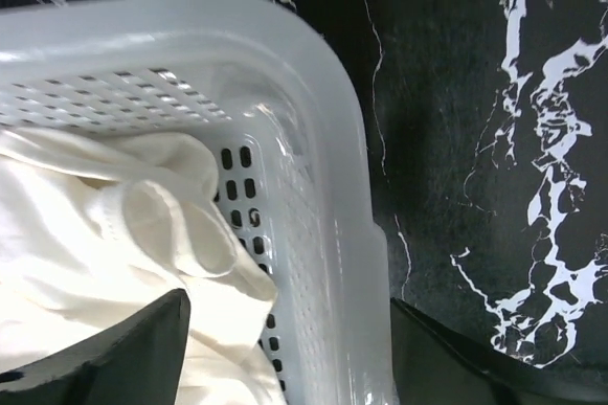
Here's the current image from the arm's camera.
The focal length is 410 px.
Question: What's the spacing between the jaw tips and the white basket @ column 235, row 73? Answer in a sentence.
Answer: The distance from the fingertips to the white basket @ column 235, row 73 is 8.0 centimeters.

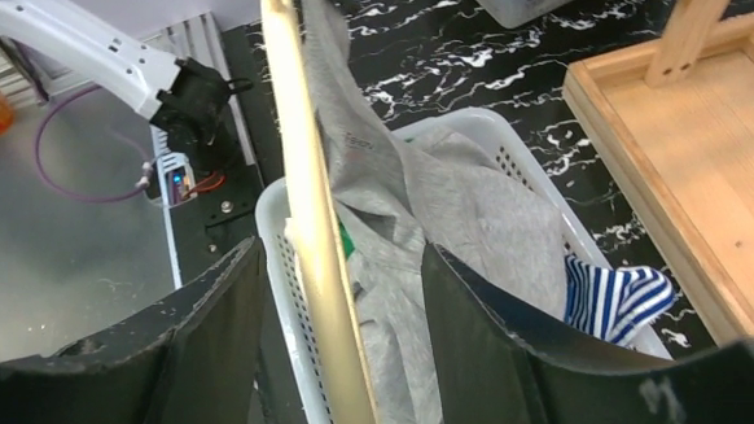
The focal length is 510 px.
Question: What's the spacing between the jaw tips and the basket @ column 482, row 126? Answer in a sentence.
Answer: The distance from the fingertips to the basket @ column 482, row 126 is 39.4 centimeters.

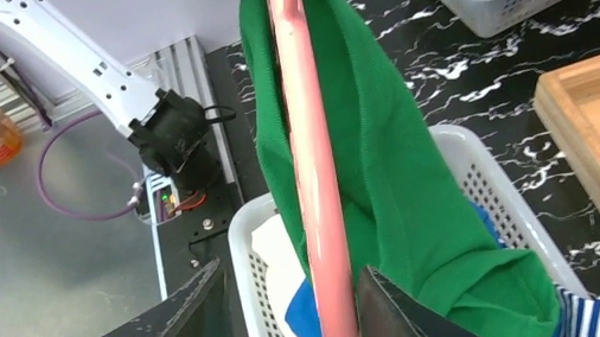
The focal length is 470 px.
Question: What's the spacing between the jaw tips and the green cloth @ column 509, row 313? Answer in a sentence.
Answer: The distance from the fingertips to the green cloth @ column 509, row 313 is 21.6 centimeters.

